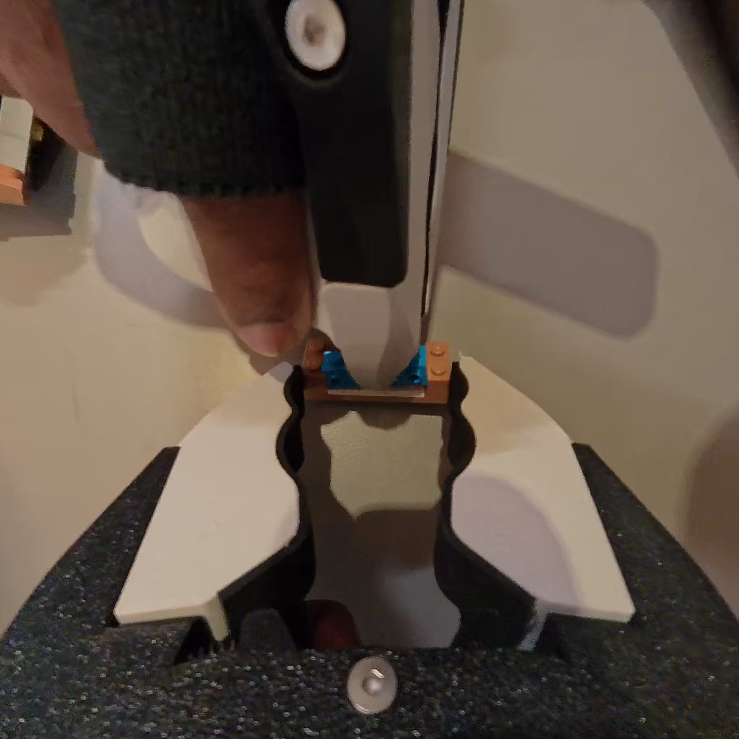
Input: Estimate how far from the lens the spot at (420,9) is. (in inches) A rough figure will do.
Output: 2
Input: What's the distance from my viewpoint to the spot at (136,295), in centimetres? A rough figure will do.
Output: 16
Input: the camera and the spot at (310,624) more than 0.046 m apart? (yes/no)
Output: yes
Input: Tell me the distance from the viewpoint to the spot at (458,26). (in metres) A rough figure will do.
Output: 0.10
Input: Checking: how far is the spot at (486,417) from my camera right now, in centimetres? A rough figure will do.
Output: 10
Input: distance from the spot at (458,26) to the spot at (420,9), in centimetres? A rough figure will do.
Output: 5
